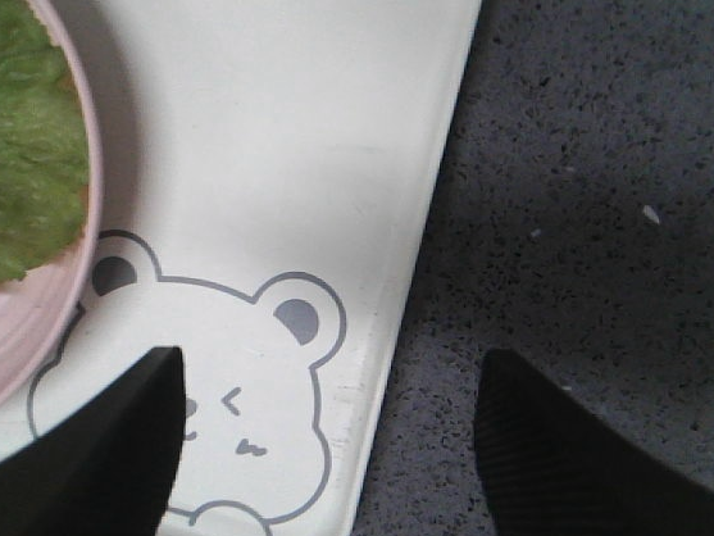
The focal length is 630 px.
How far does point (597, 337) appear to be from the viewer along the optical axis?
218 millimetres

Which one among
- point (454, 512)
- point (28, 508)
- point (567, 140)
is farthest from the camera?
point (454, 512)

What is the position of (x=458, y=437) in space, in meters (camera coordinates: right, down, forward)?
(0.036, 0.060, 0.231)

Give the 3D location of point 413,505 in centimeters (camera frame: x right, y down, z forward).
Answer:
(2.0, 8.6, 23.6)

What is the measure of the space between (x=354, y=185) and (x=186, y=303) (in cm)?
7.5

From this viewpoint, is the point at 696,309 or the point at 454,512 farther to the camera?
the point at 454,512

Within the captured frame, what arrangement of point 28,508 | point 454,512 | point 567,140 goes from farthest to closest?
point 454,512
point 567,140
point 28,508

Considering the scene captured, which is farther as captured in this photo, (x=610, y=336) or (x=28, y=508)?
(x=610, y=336)

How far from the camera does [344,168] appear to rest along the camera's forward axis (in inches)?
8.63

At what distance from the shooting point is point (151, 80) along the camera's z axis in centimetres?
22.3

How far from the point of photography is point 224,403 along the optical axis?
232 mm

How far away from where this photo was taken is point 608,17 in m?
0.21

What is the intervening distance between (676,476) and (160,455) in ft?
0.24

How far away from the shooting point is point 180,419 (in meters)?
0.12

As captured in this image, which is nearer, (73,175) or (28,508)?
(28,508)

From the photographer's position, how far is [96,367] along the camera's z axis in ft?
0.77

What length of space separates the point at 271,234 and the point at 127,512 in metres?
0.14

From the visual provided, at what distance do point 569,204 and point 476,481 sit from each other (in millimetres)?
103

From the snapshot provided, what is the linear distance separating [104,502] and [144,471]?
1.4 cm

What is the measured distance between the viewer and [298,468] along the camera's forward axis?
0.23 metres

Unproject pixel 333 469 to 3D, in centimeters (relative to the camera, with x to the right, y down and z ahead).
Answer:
(-0.8, 7.2, 23.1)

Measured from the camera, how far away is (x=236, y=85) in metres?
0.22

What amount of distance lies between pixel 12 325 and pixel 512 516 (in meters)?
0.20
